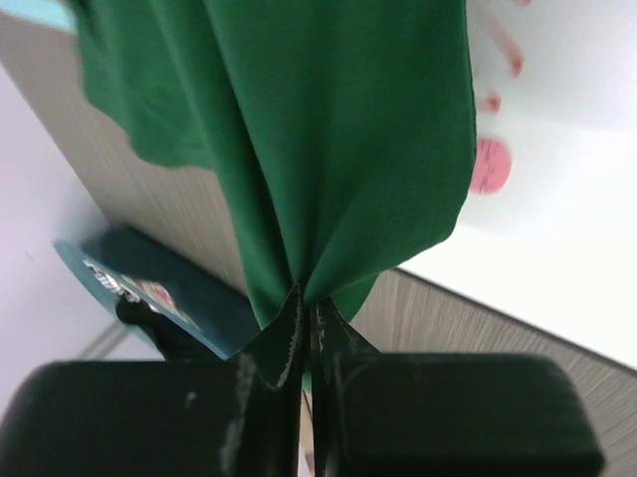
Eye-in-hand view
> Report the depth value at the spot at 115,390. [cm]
Maybe 3 centimeters.
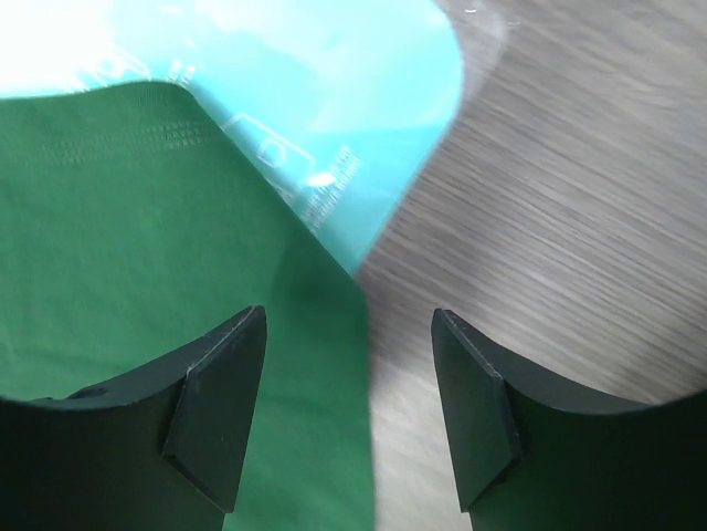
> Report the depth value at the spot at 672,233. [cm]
Maybe 16 centimeters.
